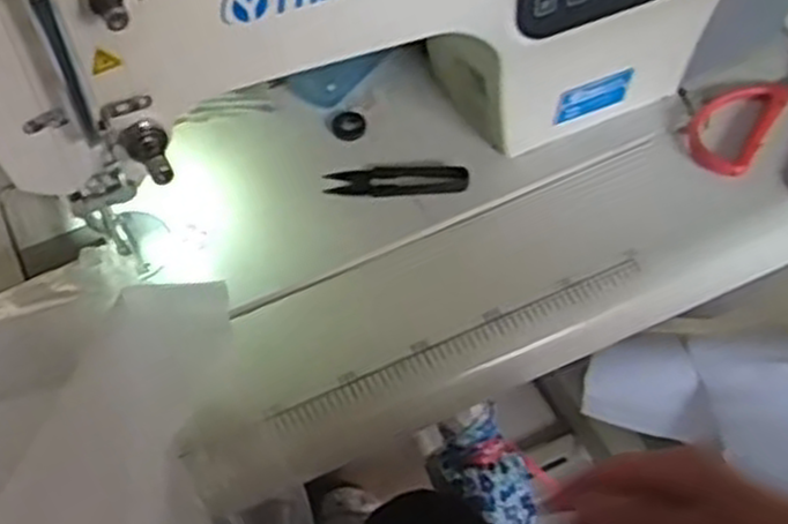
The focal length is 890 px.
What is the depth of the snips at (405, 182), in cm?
61.8
